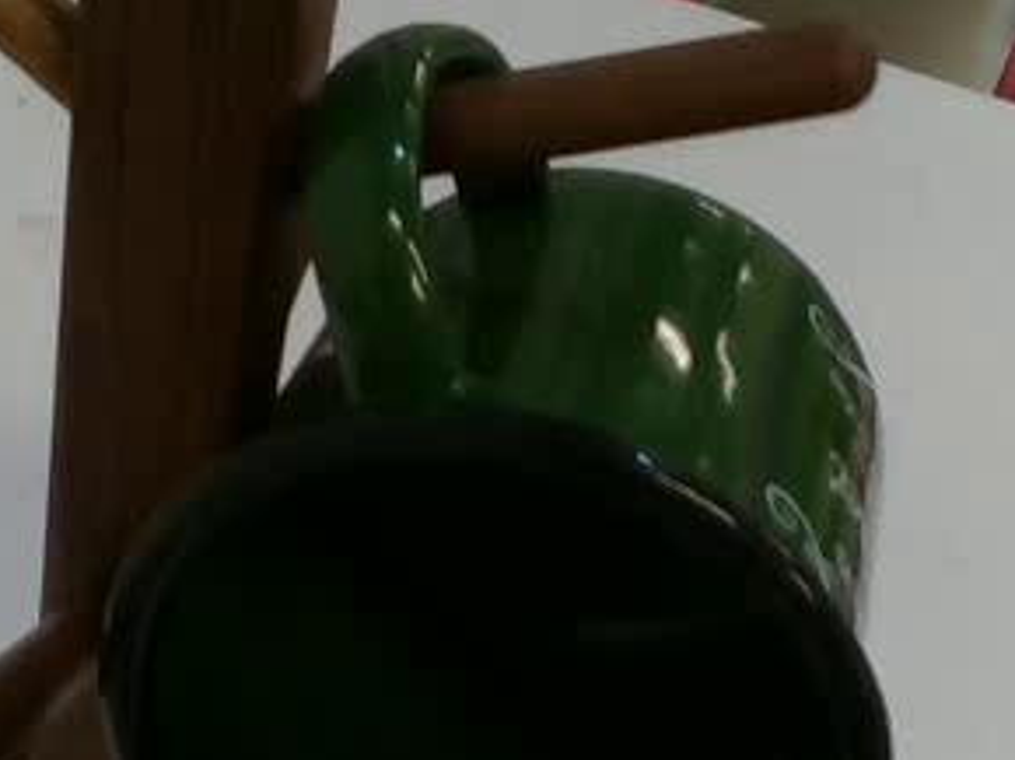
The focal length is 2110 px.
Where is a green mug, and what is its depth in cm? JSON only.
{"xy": [495, 702], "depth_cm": 27.8}
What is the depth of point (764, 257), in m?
0.252
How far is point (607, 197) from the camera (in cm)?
24.2
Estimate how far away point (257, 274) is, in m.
0.235
